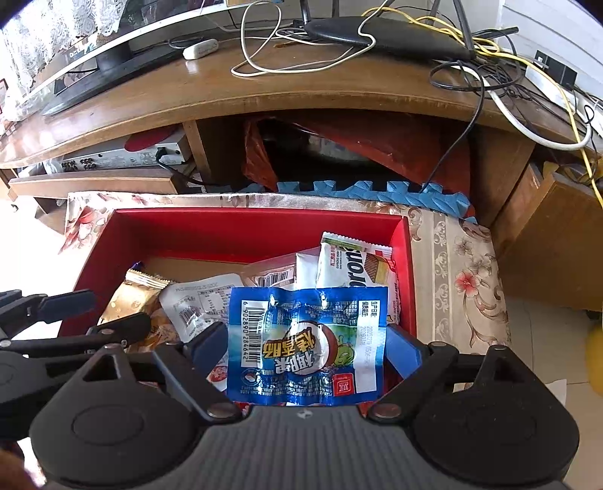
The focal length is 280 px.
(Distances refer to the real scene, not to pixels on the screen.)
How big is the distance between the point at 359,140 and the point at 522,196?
239 mm

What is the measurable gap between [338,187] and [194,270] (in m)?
0.195

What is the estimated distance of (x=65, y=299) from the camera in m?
0.138

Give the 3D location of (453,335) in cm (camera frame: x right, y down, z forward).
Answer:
(13.2, 6.5, 21.8)

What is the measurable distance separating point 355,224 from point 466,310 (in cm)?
13.3

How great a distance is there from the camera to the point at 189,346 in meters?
0.098

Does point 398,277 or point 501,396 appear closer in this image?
point 501,396

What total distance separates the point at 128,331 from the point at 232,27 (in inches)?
25.96

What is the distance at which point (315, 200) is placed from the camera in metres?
0.288

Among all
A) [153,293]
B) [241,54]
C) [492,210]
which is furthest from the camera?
[492,210]

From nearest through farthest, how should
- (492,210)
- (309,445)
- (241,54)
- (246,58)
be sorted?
1. (309,445)
2. (246,58)
3. (241,54)
4. (492,210)

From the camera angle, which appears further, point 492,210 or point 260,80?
point 492,210

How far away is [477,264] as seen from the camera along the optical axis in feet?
0.801

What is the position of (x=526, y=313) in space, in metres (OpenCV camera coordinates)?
(0.495, 0.114, 0.473)

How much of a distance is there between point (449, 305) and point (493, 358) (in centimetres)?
17.4

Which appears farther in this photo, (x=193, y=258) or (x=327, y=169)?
(x=327, y=169)

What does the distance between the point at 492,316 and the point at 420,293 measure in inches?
3.05

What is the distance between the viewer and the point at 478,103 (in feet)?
0.650

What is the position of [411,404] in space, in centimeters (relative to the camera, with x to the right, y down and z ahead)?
(2.5, 3.4, 5.7)

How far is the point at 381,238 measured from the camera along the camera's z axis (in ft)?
0.741

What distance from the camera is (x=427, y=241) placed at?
0.265 metres

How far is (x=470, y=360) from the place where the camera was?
8.1 centimetres

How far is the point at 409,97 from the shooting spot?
20.8 cm
